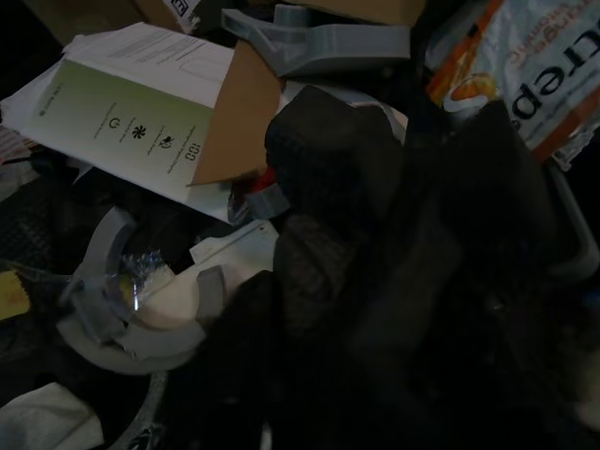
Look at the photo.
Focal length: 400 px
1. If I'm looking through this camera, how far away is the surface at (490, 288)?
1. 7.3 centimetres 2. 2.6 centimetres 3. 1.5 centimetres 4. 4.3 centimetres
1
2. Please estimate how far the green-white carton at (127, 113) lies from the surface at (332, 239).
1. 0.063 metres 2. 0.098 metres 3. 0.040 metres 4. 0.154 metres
4
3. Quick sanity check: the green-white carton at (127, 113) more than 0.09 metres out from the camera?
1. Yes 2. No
1
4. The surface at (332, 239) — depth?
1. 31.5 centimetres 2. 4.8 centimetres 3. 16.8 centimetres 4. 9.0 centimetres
4
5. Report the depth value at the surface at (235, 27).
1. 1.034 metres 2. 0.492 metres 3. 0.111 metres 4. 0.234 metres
4
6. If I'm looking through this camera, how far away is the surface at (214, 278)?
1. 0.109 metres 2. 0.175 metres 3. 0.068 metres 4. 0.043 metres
2
